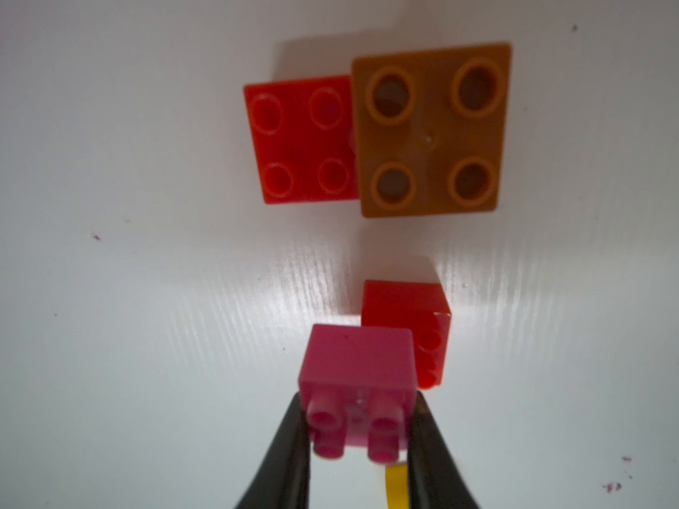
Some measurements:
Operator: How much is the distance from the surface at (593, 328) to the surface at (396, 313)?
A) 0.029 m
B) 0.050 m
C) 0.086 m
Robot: C) 0.086 m
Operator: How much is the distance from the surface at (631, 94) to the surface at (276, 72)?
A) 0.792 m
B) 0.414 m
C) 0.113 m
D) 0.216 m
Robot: C) 0.113 m
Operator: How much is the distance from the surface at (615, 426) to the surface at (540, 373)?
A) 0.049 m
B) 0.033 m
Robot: A) 0.049 m
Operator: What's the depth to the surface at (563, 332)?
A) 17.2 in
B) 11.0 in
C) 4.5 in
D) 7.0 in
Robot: C) 4.5 in
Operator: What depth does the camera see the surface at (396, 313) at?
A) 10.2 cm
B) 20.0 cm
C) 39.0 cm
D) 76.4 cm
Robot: A) 10.2 cm
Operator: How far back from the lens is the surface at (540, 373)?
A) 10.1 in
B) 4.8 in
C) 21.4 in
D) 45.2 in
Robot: B) 4.8 in
